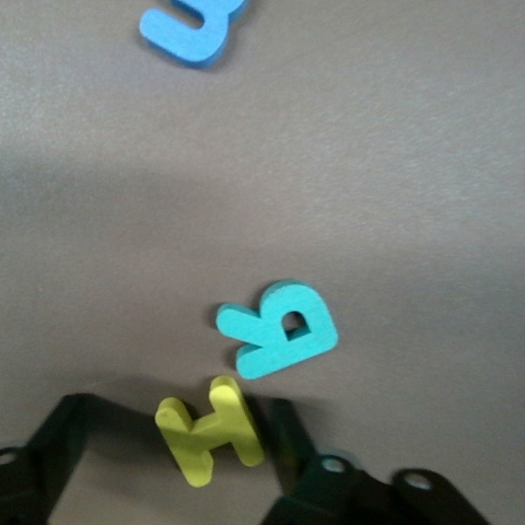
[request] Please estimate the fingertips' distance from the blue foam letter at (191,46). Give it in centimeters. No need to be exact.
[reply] about 13 centimeters
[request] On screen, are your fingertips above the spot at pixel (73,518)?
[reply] yes
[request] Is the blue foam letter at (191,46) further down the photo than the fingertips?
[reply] no
